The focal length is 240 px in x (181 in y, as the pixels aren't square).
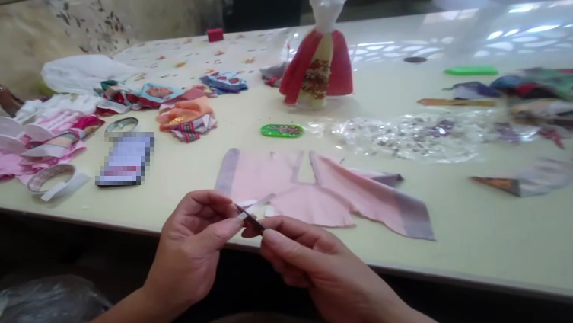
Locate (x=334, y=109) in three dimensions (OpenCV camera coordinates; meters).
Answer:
(0.090, -0.142, 0.543)

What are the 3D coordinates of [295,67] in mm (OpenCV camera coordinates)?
(12, -234, 476)

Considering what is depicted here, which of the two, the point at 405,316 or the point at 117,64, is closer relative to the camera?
the point at 405,316

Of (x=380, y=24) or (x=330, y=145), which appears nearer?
(x=330, y=145)

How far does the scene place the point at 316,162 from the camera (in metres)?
0.405

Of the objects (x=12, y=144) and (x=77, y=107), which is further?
(x=77, y=107)

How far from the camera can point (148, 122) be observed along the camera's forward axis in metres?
0.485

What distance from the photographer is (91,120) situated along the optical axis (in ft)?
1.514

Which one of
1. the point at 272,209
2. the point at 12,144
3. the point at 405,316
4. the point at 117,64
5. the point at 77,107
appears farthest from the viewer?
the point at 117,64

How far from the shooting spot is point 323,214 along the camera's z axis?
326mm

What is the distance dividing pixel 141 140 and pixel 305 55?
0.379 m

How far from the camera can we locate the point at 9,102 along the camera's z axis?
477 mm

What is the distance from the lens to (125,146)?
39.5 centimetres

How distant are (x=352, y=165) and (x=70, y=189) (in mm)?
466

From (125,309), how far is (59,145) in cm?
44.4

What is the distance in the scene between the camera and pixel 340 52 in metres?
0.468

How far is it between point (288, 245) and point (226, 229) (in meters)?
0.055

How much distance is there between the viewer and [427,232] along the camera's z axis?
32.4cm

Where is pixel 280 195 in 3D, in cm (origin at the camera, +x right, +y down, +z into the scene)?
(-1.1, 6.4, 34.4)

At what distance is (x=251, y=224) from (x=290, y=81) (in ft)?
1.282

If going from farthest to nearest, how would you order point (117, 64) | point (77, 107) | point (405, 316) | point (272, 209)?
point (117, 64), point (77, 107), point (272, 209), point (405, 316)

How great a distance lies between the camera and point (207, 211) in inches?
9.08

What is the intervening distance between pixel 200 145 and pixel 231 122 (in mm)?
109
